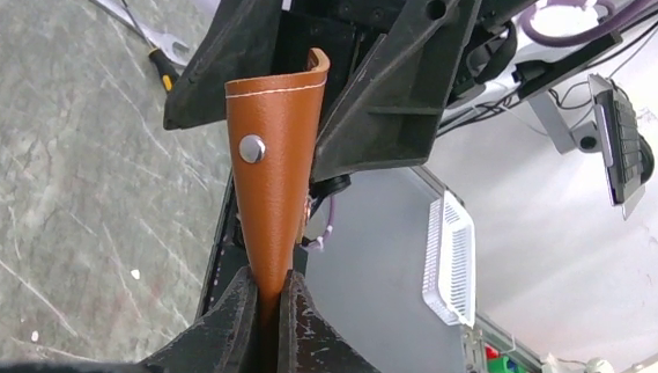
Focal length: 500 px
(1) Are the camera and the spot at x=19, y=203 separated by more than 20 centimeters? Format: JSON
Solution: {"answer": true}
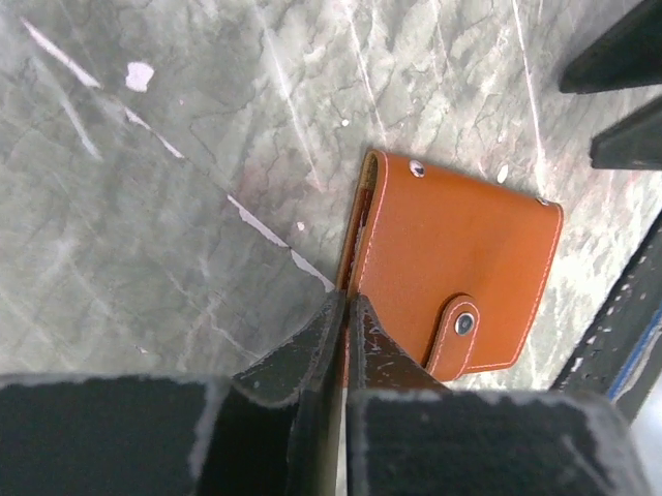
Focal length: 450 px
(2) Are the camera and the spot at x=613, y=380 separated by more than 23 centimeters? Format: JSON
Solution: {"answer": true}
